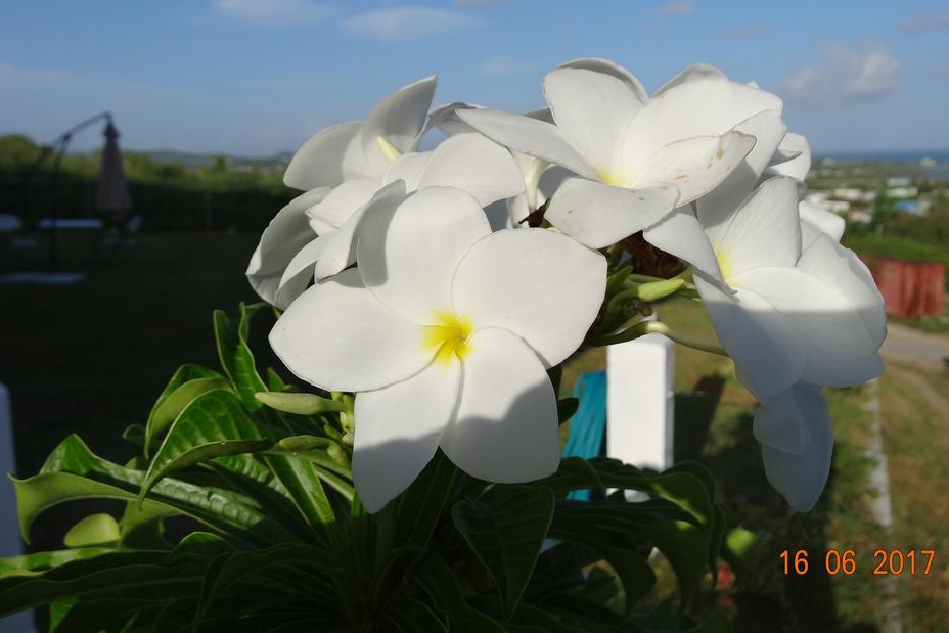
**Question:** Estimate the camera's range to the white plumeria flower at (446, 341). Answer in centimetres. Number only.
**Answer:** 32.4

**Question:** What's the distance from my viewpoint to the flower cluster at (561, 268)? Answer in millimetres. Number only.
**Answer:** 314

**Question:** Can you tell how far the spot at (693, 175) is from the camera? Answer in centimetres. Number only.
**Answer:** 32.1

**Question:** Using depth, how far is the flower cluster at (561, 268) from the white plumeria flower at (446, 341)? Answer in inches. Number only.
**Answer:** 1.5

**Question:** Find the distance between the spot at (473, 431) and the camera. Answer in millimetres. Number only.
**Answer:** 315

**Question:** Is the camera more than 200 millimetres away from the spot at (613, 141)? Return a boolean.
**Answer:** True

